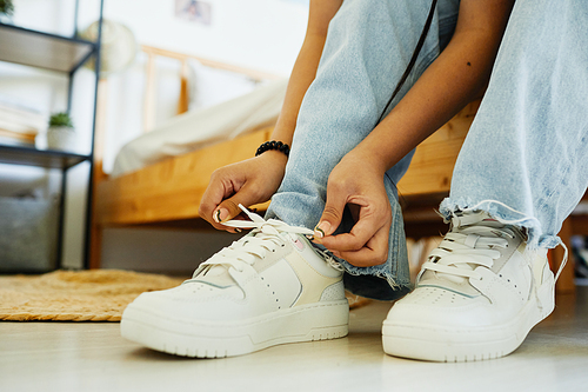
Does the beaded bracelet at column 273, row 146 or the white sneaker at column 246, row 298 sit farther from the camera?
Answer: The beaded bracelet
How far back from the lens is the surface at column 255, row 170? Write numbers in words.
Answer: Thirty-six inches
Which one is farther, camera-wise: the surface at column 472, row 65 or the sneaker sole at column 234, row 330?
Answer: The surface at column 472, row 65
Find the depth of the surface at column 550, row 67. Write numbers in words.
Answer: Thirty inches
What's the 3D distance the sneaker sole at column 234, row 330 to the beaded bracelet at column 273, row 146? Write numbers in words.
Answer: Twelve inches
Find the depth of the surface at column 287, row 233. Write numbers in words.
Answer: Thirty-two inches
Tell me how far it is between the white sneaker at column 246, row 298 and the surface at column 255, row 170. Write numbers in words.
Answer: Nine inches
